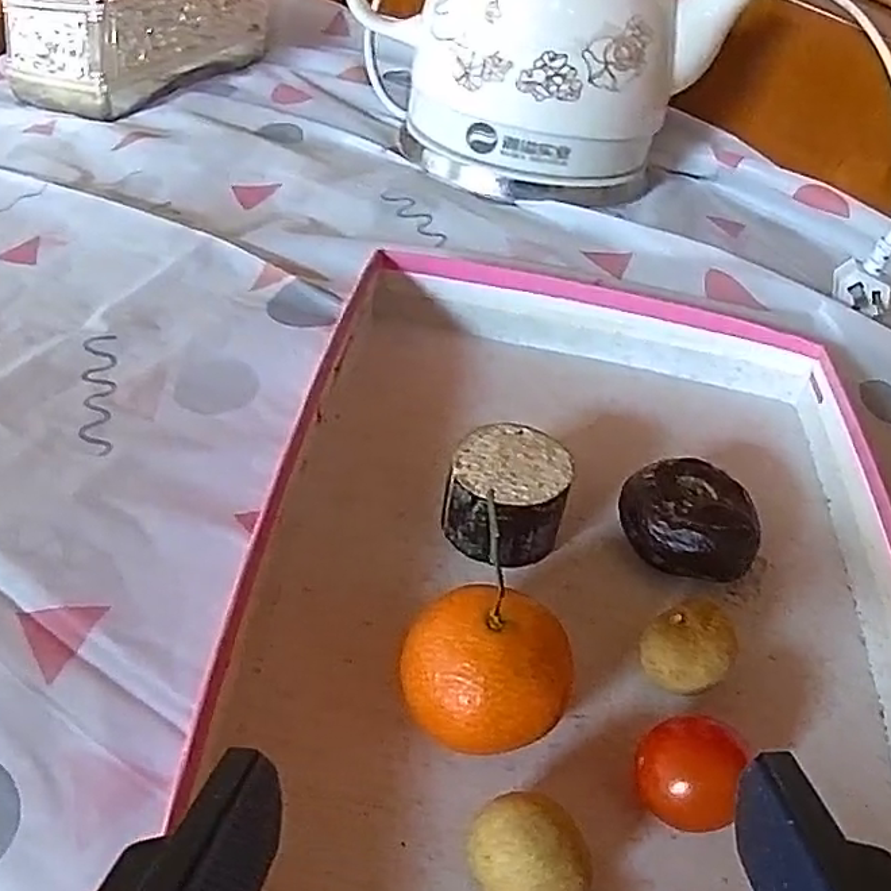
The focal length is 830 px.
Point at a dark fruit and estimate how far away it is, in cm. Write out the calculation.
Pixel: (689, 521)
Opposite edges: (617, 505), (762, 530)
Apparent size = √((762 − 617)² + (530 − 505)²) = 147 px
Real size ≈ 4.5 cm
Depth = focal length × real size ÷ apparent size = 830 × 4.5 ÷ 147 = 25.4 cm
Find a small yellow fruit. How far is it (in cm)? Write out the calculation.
Pixel: (689, 648)
Opposite edges: (653, 684), (723, 614)
Apparent size = √((723 − 653)² + (684 − 614)²) = 99 px
Real size ≈ 2.6 cm
Depth = focal length × real size ÷ apparent size = 830 × 2.6 ÷ 99 = 21.8 cm
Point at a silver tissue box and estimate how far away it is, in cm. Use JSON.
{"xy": [132, 18], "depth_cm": 40.4}
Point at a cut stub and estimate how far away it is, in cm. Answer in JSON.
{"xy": [509, 494], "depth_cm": 22.5}
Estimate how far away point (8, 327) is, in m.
0.282
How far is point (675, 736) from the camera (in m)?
0.187
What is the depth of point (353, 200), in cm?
38.6
